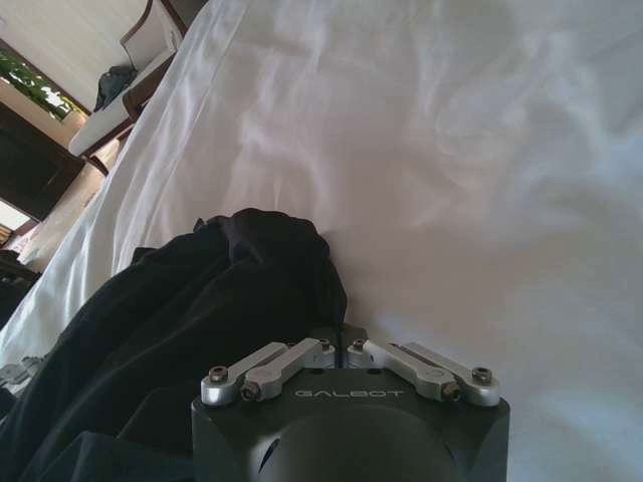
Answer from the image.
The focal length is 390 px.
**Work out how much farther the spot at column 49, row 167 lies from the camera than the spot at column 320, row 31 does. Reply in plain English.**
Close to 3840 millimeters.

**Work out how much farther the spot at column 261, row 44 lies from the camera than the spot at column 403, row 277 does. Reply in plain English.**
Close to 397 millimeters.

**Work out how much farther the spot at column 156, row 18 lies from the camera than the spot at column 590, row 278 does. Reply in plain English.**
Close to 2924 millimeters.

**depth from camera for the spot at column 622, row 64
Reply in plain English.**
Around 208 millimeters.

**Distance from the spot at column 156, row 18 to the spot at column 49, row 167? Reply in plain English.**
I get 2293 millimeters.

